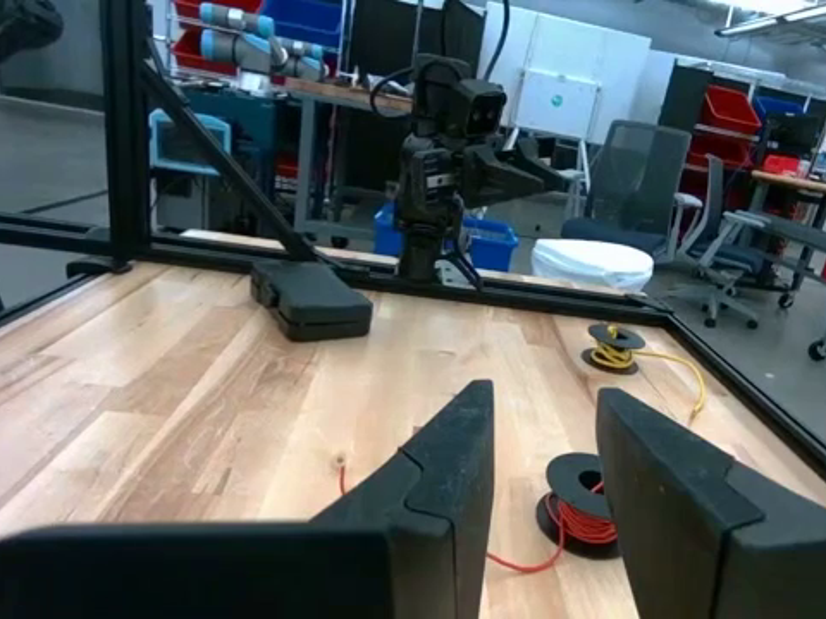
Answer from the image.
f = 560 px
Input: Does the small black spool near <575, 466> lie left or right of the jaws?
Options: left | right
Output: right
Input: If I'm looking through this camera, how far away is the small black spool near <575, 466>?
Options: 1121 mm | 652 mm | 379 mm | 1927 mm
Output: 379 mm
